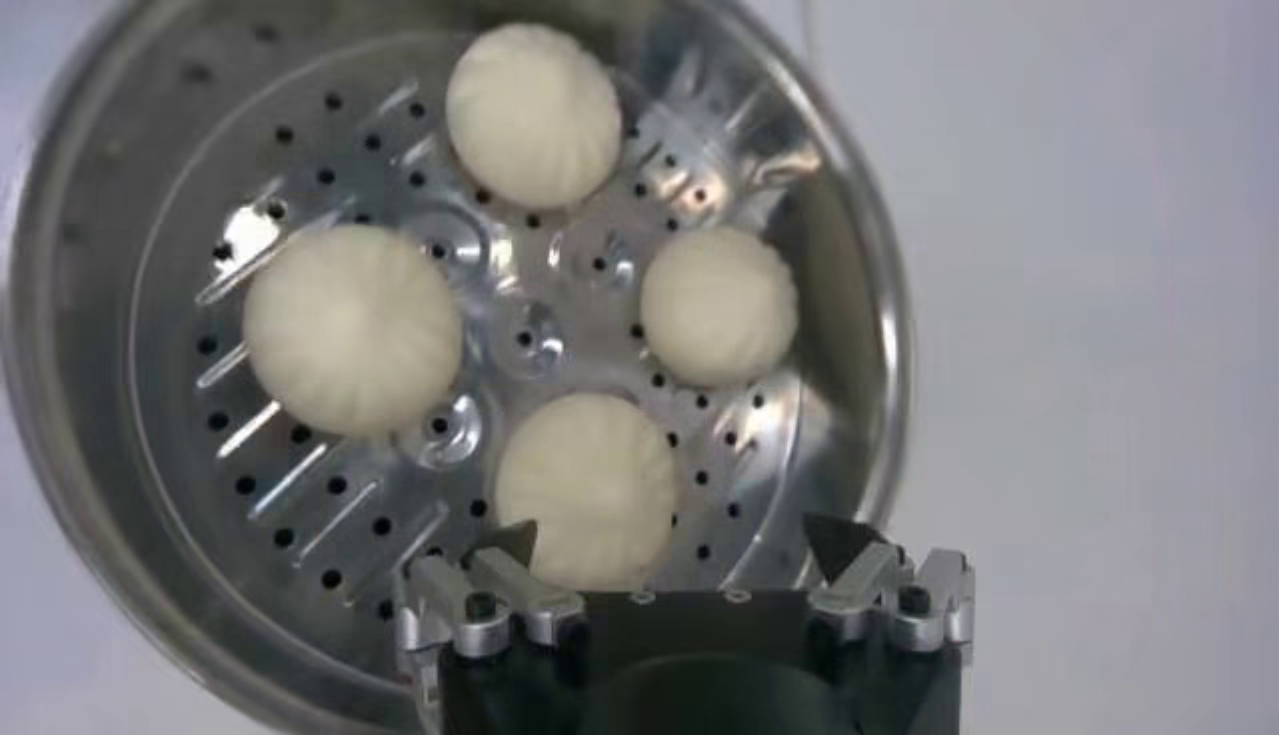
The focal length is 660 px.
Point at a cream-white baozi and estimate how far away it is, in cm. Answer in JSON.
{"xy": [530, 100], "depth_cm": 26.4}
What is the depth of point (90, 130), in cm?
18.3
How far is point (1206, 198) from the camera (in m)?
0.417
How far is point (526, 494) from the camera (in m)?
0.249
